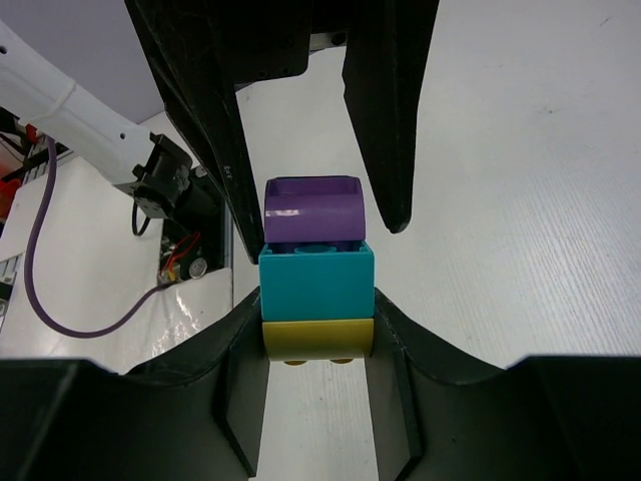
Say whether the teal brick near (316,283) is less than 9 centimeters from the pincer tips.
yes

